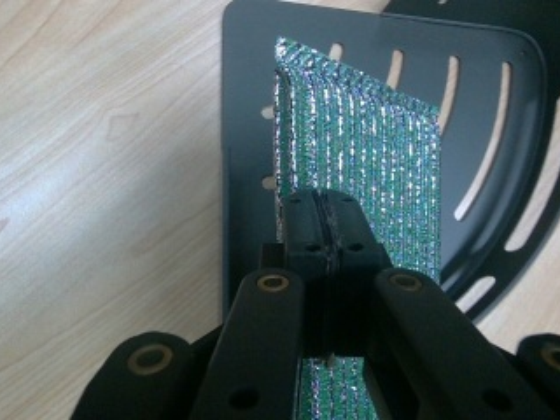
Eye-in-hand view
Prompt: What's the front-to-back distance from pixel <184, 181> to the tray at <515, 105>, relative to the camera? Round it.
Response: 0.05 m.

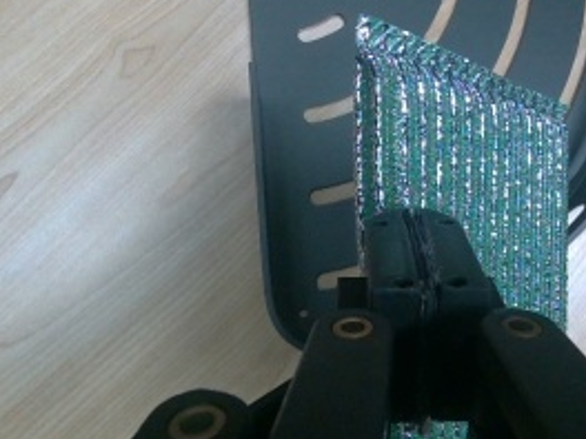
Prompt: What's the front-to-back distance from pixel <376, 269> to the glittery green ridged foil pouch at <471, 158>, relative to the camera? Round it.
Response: 0.06 m.

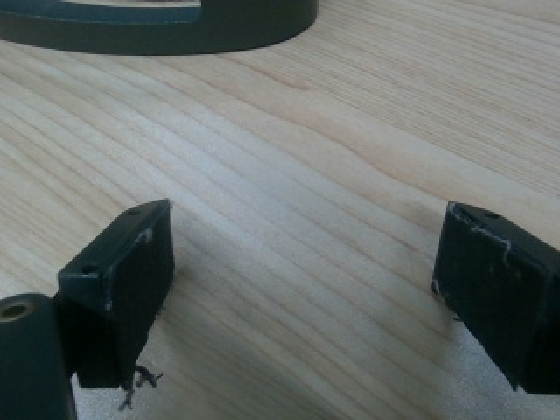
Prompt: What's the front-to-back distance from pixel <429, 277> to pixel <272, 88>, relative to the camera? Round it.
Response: 0.04 m.

